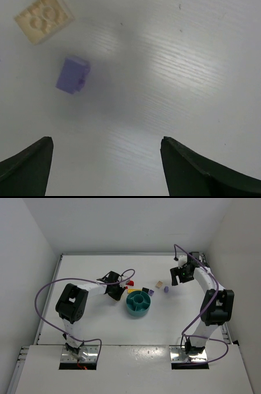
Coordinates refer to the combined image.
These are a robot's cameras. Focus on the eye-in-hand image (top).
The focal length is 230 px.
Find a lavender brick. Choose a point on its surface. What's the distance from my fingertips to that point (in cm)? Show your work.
Where the fingertips would meet: pixel (106, 142), depth ≈ 14.9 cm
Lavender brick: pixel (73, 74), depth ≈ 22.1 cm
Ahead = object depth - fingertip depth = 22.1 - 14.9 = 7.2 cm
Right of the fingertips ≈ -3.3 cm
Down from the fingertips ≈ -5.4 cm
Distance = √(ahead² + right² + down²) = √(7.2² + (-3.3)² + (-5.4)²) = 9.6 cm
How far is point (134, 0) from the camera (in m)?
0.225
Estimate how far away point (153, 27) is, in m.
0.231
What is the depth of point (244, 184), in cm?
7.2
